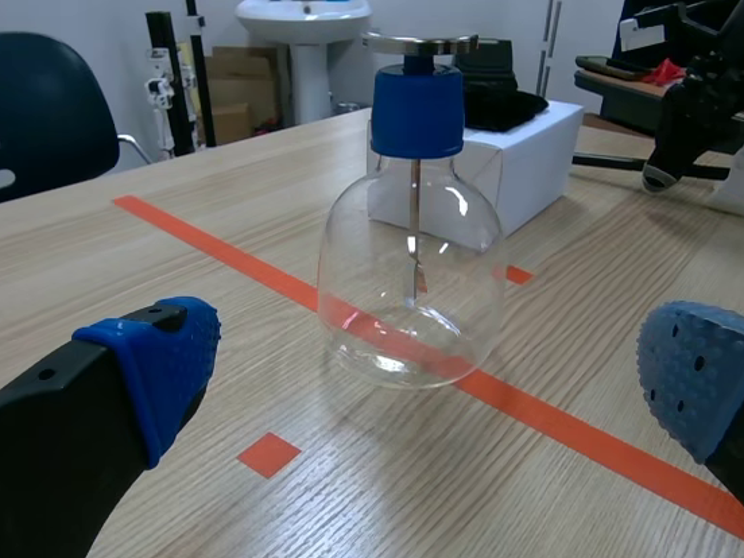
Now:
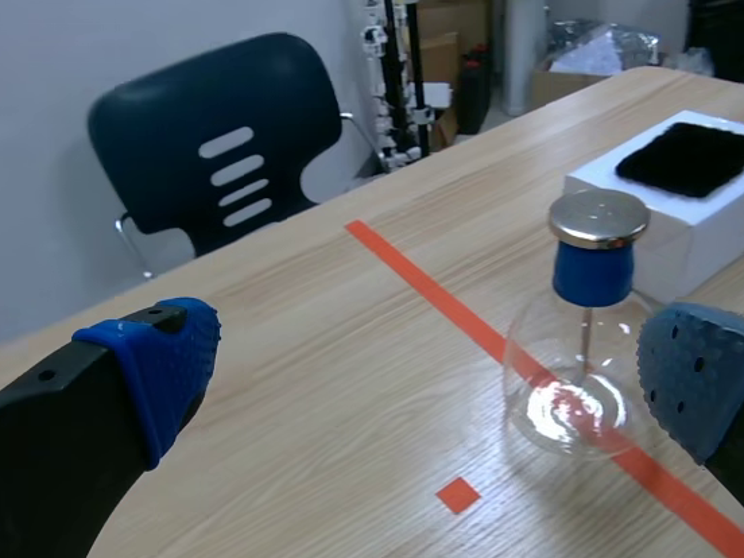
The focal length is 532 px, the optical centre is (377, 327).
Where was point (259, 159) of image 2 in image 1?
[8, 176]
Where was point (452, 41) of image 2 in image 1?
[243, 110]
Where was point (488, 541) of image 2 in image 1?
[317, 502]
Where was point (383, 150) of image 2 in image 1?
hidden
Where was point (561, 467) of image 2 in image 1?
[401, 402]
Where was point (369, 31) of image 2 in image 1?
[155, 83]
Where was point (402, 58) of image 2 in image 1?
[191, 118]
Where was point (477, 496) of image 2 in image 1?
[296, 452]
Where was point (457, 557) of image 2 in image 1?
[274, 531]
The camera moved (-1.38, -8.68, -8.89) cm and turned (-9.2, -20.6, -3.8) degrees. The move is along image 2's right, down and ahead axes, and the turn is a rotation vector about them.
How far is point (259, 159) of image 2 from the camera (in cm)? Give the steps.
Match in image 1: (8, 176)
Lens distortion: small
Without the rotation = (8, 176) rotated by (9.2, 20.6, 3.8) degrees = (242, 94)
Parallax in y = 94 - 159 = -65 px
Pixels from centre = 94 - 327 = -233 px
Depth = (focal length × move down - pixels from centre × move ahead) / parallax = (532 × (-8.68) - (-233) × (-8.89)) / (-65) = (-4617.76 - 2071.37) / (-65) = -6689.13 / (-65) = 102.9 cm
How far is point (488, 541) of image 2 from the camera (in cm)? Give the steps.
Match in image 1: (317, 502)
Lens distortion: small
Without the rotation = (317, 502) rotated by (9.2, 20.6, 3.8) degrees = (501, 415)
Parallax in y = 415 - 541 = -126 px
Pixels from centre = 415 - 327 = 88 px
Depth = (focal length × move down - pixels from centre × move ahead) / parallax = (532 × (-8.68) - 88 × (-8.89)) / (-126) = (-4617.76 - (-782.32)) / (-126) = -3835.44 / (-126) = 30.4 cm
